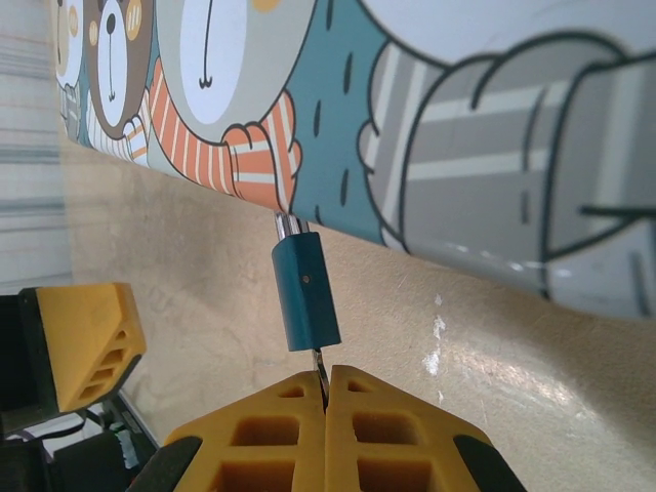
Can you see whether point [122, 152] or point [346, 412] is farther from the camera?
=> point [122, 152]
camera to point [404, 408] longer than camera to point [25, 341]? Return a boolean.
=> false
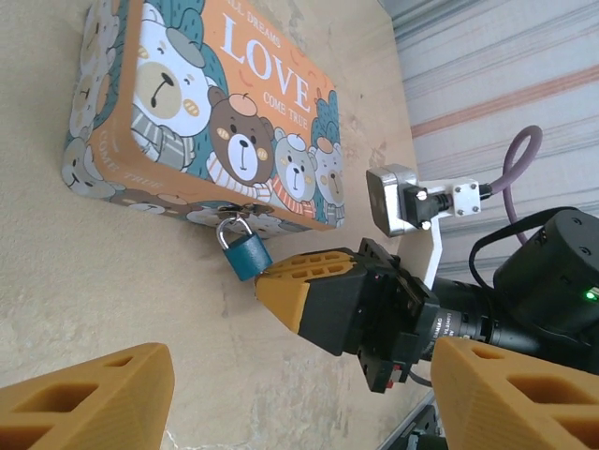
Can you see whether point [191, 223] or point [496, 355] is farther from the camera?
=> point [191, 223]
camera to point [522, 269] longer than camera to point [388, 248]? Return a boolean.
=> false
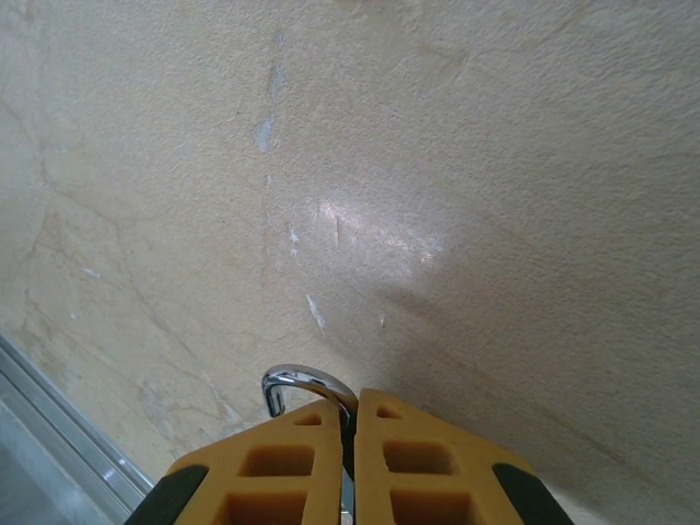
Can you see whether point [111, 248] or point [388, 65] is farther from the camera?
=> point [111, 248]
camera to point [135, 202] longer than camera to point [371, 165]? Return a boolean.
=> true
